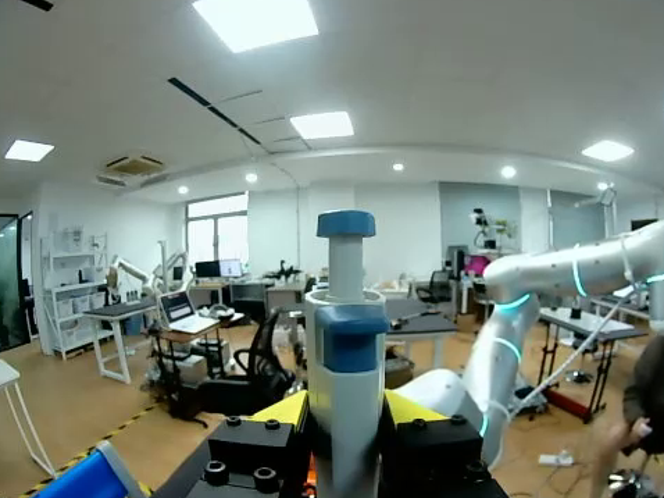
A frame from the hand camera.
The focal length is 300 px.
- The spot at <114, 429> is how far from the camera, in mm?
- It's about 1490mm away.
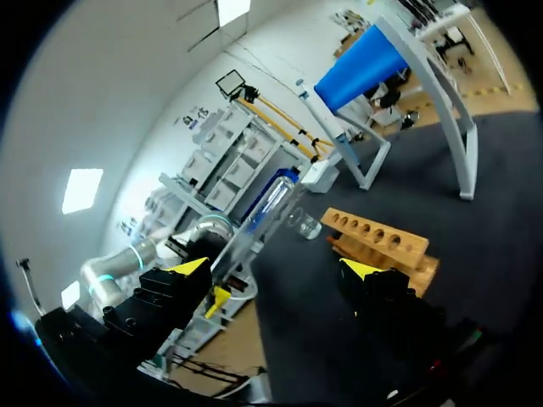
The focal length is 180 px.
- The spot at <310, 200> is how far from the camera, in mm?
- It's about 698mm away.
